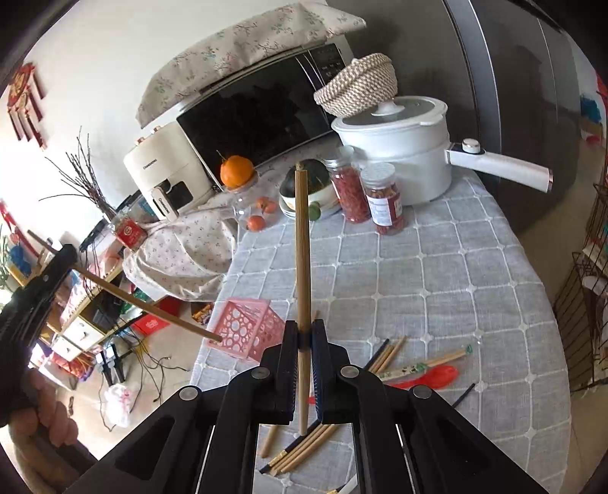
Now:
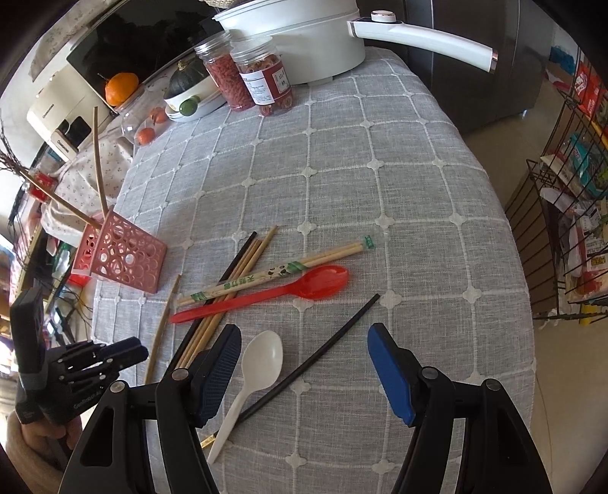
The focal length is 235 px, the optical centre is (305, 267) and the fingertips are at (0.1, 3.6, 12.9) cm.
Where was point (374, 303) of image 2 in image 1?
[471, 390]
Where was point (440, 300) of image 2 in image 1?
[511, 384]
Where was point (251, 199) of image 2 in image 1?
[381, 312]
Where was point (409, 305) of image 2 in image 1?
[492, 389]
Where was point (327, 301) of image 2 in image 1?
[442, 390]
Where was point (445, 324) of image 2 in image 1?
[513, 399]
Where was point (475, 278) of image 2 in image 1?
[533, 366]
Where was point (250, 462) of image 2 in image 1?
out of view
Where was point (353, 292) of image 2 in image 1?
[459, 383]
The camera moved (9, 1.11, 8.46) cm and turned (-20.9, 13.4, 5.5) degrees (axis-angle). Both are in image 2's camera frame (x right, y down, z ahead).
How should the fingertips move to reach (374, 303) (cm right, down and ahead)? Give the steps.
In image 1: (471, 390)
Lens distortion: too large to triangulate
Depth ≈ 17.8 cm
Right of the camera ≈ 5.4 cm
Down from the camera ≈ 2.9 cm
From the fingertips = (right, down, depth) − fingertips = (5.4, 2.9, 17.8) − (0.1, 3.6, 12.9) = (5.3, -0.7, 4.9) cm
Between the fingers? no
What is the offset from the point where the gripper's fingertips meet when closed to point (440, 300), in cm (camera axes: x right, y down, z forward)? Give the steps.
In image 1: (511, 384)
Lens distortion: too large to triangulate
Depth ≈ 16.3 cm
Right of the camera ≈ 10.7 cm
Down from the camera ≈ 2.6 cm
From the fingertips = (right, down, depth) − fingertips = (10.7, 2.6, 16.3) − (0.1, 3.6, 12.9) = (10.6, -1.0, 3.4) cm
Between the fingers? no
